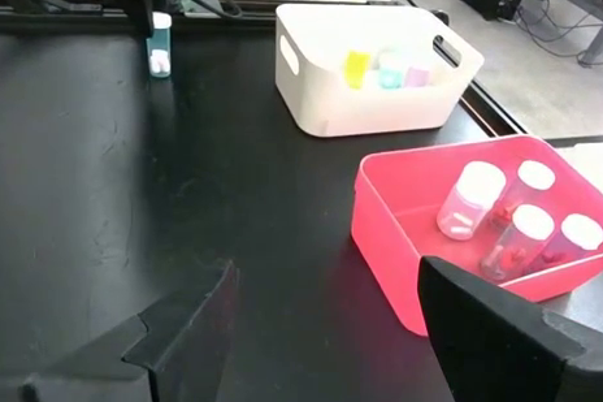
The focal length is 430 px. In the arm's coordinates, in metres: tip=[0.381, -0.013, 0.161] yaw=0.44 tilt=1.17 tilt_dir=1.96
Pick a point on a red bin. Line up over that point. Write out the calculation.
Red bin: pixel (403, 258)
Going straight down, the gripper lands: below the image
Error right in the image ≈ 0.073 m
Error up in the image ≈ 0.107 m
Image right, in the arm's axes = (cos(yaw), sin(yaw)) = (cos(0.44), sin(0.44)) = (0.905, 0.426)
Image up, in the arm's axes = (-sin(yaw), cos(yaw)) = (-0.426, 0.905)
Move = error right × image right + error up × image up = 0.073 × (0.905, 0.426) + 0.107 × (-0.426, 0.905) = (0.020, 0.128) m
Target = tip + move = (0.381, -0.013) + (0.020, 0.128) = (0.401, 0.115) m
Length of the move = √(0.020² + 0.128²) = 0.130 m
Lined up before moving (within 0.02 m)? 0.130 ≥ 0.02, so no
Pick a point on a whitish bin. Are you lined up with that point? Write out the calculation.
Whitish bin: pixel (324, 100)
Going straight down, the gripper lands: below the image
Error right in the image ≈ 0.031 m
Error up in the image ≈ 0.293 m
Image right, in the arm's axes = (cos(yaw), sin(yaw)) = (cos(0.44), sin(0.44)) = (0.905, 0.426)
Image up, in the arm's axes = (-sin(yaw), cos(yaw)) = (-0.426, 0.905)
Move = error right × image right + error up × image up = 0.031 × (0.905, 0.426) + 0.293 × (-0.426, 0.905) = (-0.097, 0.278) m
Target = tip + move = (0.381, -0.013) + (-0.097, 0.278) = (0.284, 0.265) m
Length of the move = √((-0.097)² + 0.278²) = 0.294 m
Lined up (within 0.02 m)? 0.294 ≥ 0.02, so no
